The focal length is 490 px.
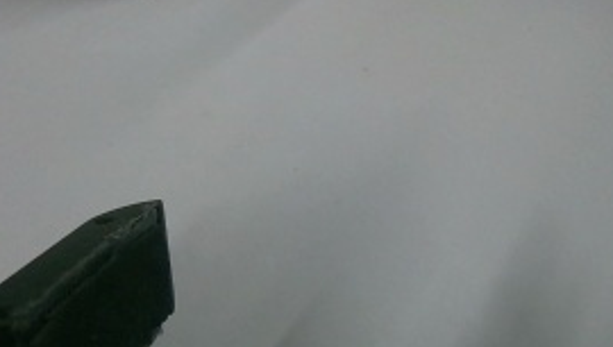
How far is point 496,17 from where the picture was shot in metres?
0.203

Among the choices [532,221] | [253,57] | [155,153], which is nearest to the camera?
[532,221]

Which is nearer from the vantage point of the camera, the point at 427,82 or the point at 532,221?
the point at 532,221

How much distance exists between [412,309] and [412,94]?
0.083 m

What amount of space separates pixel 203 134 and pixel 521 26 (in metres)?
0.136

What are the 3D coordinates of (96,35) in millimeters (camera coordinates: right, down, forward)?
(-82, -55, 207)

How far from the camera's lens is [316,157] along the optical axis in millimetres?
164

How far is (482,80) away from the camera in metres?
0.181

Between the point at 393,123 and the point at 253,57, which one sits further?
the point at 253,57

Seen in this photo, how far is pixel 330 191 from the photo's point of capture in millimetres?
156

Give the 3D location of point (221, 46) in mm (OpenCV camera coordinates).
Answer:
(-33, -50, 200)

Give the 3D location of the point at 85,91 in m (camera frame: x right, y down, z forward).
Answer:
(-0.079, -0.029, 0.188)

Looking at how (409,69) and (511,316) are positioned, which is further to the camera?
(409,69)

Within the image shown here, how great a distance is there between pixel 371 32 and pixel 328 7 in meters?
0.024

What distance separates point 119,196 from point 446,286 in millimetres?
103

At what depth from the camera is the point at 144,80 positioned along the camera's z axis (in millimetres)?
190

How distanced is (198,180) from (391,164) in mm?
62

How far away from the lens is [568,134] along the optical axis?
0.163m

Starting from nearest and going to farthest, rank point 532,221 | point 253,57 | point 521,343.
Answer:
point 521,343 → point 532,221 → point 253,57

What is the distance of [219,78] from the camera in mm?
189

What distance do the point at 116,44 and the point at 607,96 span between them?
18.9 centimetres

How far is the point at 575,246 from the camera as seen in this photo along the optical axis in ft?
0.455

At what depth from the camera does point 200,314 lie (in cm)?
13.6
